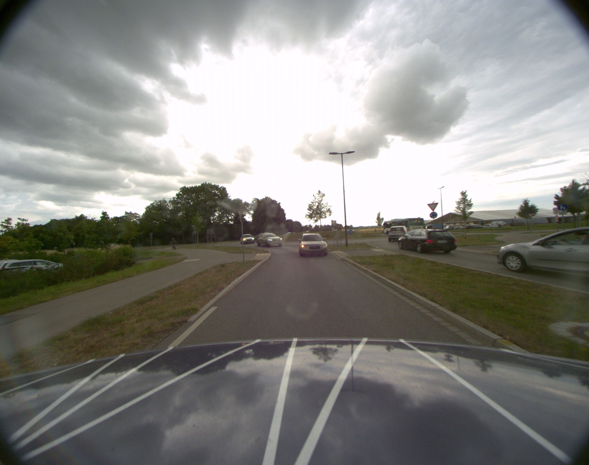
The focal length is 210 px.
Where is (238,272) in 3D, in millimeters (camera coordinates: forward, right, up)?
(8651, -2368, -1565)

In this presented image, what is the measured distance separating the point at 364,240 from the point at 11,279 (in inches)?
1095

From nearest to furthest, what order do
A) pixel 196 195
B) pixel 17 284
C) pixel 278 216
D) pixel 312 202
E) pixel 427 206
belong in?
1. pixel 17 284
2. pixel 427 206
3. pixel 312 202
4. pixel 196 195
5. pixel 278 216

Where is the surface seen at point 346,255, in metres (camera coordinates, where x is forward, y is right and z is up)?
(13.28, 3.28, -1.36)

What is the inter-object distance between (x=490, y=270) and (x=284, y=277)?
766 cm

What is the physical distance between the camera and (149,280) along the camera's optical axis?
8359 millimetres

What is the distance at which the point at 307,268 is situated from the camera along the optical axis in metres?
9.40

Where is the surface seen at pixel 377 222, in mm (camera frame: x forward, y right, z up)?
(52848, 20868, 3055)

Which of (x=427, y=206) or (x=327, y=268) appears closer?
(x=327, y=268)

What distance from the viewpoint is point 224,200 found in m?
55.5

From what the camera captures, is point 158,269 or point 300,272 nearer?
point 300,272

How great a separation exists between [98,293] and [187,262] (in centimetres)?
667

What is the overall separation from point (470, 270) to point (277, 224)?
68946mm

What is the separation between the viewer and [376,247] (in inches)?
716

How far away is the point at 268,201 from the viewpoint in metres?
73.5

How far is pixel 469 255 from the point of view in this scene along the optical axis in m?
11.6

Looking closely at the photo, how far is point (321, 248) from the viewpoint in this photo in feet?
42.9

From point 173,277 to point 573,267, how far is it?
12628 mm

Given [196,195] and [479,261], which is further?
[196,195]

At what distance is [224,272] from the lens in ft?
29.1

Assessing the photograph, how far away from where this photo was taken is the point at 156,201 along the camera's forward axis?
71.1 metres

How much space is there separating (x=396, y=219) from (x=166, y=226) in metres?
57.9

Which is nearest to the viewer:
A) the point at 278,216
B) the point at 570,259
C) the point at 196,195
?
the point at 570,259
